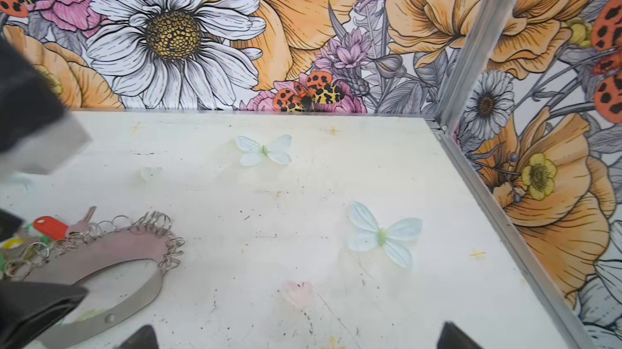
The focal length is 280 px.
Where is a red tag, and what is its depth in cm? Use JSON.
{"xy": [49, 226], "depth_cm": 36.5}
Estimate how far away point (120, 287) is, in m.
0.320
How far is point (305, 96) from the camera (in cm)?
60.9
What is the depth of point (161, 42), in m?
0.526
